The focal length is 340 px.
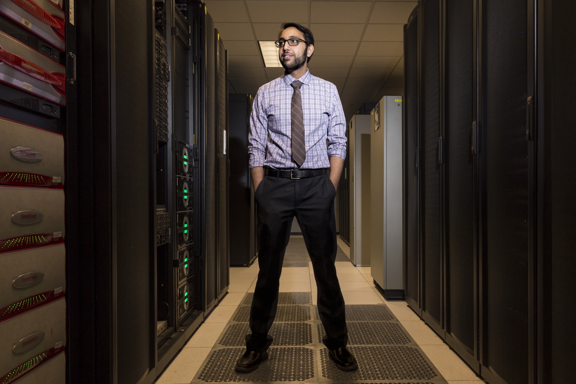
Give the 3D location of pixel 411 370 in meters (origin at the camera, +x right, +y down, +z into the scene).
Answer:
(0.57, 0.82, 1.59)

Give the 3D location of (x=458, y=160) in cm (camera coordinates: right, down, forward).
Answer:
(91, -17, 182)

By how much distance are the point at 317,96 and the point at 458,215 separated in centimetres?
98

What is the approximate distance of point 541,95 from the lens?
1119 millimetres

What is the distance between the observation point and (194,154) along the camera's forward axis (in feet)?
7.51

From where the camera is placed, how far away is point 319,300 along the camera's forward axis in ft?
5.42

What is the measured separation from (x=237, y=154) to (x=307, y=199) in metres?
2.82

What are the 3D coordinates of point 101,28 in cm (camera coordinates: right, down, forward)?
(-61, -53, 112)

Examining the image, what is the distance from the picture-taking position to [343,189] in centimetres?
689

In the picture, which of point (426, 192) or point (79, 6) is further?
point (426, 192)

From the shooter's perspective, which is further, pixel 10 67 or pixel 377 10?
pixel 377 10

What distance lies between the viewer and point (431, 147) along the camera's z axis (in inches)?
88.0

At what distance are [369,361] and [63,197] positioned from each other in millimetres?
1491

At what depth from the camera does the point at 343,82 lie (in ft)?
20.7

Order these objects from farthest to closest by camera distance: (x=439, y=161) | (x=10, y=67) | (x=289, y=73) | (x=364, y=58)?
(x=364, y=58)
(x=439, y=161)
(x=289, y=73)
(x=10, y=67)

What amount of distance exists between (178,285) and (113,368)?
84cm

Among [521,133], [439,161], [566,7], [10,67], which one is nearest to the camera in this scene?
[10,67]

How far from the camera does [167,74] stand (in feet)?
5.88

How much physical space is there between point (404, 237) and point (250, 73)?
14.1ft

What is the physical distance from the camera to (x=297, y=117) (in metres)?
1.63

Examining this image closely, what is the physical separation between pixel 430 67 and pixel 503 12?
2.92 feet

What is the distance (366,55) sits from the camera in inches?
199

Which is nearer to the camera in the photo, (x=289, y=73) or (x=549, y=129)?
(x=549, y=129)
